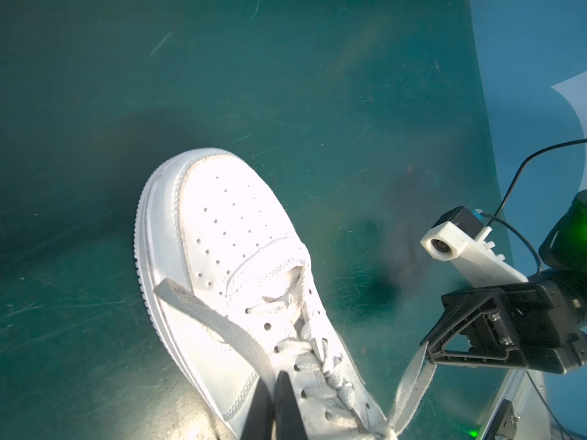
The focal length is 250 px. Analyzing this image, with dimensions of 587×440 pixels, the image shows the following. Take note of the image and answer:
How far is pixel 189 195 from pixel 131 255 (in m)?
0.060

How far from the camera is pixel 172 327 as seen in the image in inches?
5.16

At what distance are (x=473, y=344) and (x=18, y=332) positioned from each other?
355 mm

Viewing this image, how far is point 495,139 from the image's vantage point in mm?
530

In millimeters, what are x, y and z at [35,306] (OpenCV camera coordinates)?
(-144, 44, 122)

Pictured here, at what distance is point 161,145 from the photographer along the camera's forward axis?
0.545 feet

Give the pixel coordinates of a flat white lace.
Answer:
(214,323)

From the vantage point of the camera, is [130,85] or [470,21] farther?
[470,21]

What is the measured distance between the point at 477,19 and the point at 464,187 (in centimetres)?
30.0

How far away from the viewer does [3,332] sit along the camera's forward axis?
114mm

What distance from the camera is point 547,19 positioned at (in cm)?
45.1

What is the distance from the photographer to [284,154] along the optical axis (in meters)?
0.226

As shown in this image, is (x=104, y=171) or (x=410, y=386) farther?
(x=410, y=386)

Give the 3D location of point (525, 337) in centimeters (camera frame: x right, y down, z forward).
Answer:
(20.7, 9.9, 23.5)

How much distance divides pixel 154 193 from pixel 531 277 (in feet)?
1.089

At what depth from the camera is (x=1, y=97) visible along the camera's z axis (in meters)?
0.122

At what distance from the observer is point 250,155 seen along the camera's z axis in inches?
8.11

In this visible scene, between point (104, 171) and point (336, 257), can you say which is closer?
point (104, 171)
